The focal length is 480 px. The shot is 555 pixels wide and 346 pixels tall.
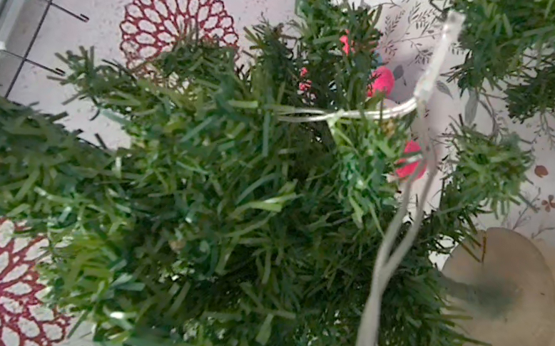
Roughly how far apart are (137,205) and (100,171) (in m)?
0.02

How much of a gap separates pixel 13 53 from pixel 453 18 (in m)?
0.55

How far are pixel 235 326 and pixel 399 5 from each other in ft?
1.70

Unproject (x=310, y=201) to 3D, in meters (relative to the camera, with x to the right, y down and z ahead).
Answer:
(0.013, 0.009, 0.166)

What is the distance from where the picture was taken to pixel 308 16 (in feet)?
0.75

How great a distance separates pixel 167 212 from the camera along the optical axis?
163mm

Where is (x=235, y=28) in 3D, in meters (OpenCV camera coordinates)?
(-0.057, -0.213, 0.756)

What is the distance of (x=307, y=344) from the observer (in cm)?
16.6

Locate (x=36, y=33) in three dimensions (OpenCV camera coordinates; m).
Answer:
(-0.267, -0.152, 0.594)

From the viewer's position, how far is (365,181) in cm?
15.5

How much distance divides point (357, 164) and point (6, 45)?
56.4cm

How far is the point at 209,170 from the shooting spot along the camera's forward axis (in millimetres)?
156

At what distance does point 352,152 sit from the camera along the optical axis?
156 millimetres

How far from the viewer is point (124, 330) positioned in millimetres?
148

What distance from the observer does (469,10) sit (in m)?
0.21

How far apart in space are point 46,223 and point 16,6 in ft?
1.69

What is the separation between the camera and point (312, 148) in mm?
169
